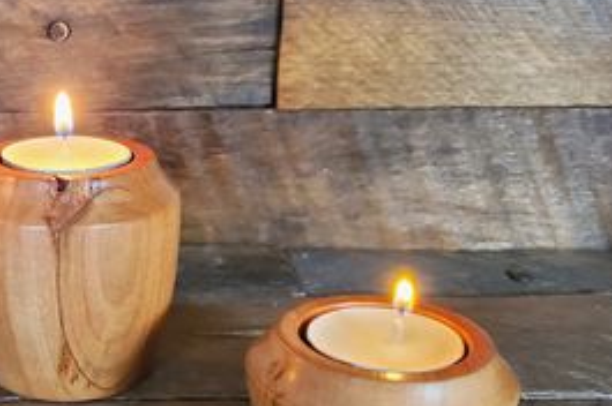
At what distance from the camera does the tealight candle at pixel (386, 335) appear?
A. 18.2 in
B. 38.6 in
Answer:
A
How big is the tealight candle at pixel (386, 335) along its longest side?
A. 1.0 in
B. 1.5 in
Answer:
B
